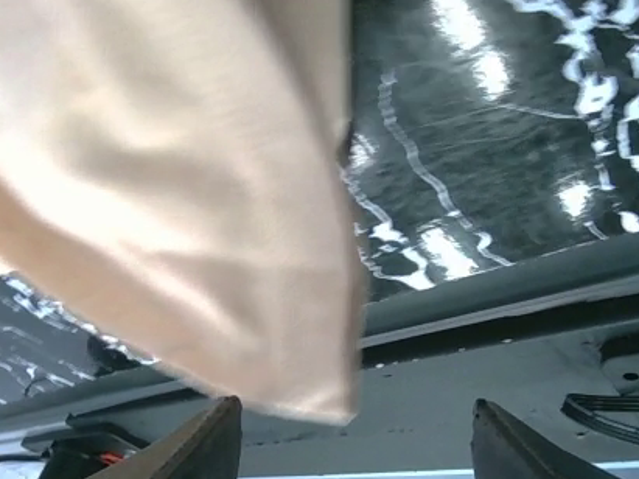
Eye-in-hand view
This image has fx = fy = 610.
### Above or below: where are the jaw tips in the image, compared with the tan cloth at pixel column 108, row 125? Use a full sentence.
The jaw tips appear below the tan cloth at pixel column 108, row 125 in the image.

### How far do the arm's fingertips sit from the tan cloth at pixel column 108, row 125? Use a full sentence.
The distance separating the tan cloth at pixel column 108, row 125 from the fingertips is 87 millimetres.

